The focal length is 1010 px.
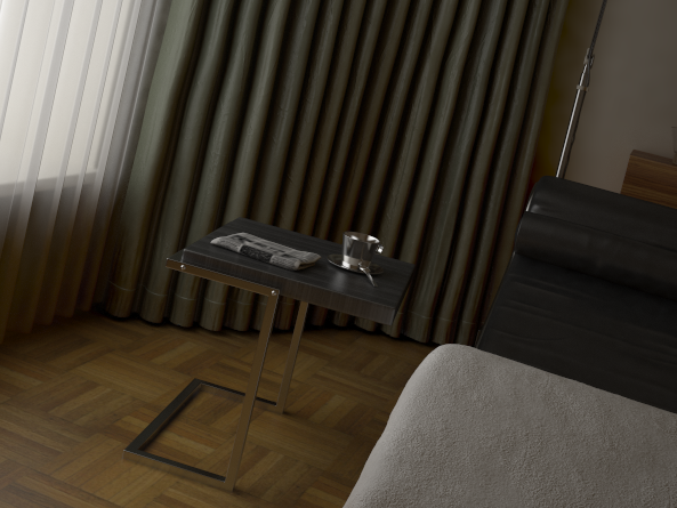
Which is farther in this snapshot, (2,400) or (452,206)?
(452,206)

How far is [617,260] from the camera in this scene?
2877mm

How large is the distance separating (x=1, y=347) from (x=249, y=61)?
1.15 metres

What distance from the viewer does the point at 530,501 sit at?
1.80 meters

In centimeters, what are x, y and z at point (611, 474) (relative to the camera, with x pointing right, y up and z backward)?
(48, -39, -187)

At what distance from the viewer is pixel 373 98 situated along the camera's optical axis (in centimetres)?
357

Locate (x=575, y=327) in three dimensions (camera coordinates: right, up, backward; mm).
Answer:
(654, -197, -2843)

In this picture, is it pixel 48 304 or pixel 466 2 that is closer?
pixel 48 304

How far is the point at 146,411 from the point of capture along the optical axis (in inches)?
109

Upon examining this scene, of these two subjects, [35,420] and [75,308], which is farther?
[75,308]

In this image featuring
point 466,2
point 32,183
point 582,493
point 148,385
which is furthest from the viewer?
point 466,2

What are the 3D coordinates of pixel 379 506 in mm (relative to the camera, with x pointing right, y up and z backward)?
(69, -417, -1780)

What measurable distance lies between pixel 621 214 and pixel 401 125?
3.24 ft

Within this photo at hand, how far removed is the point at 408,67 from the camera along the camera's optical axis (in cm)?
359

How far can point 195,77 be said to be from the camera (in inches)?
127

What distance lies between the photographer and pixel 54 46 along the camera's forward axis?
266cm

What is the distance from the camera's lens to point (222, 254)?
2435mm

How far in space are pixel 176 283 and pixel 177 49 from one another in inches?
31.1

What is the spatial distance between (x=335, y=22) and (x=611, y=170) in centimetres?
136

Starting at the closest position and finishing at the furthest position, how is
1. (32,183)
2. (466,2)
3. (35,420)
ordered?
(35,420) → (32,183) → (466,2)

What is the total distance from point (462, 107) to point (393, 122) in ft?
0.96

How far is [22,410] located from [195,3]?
52.1 inches

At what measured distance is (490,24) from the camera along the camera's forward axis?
12.0ft
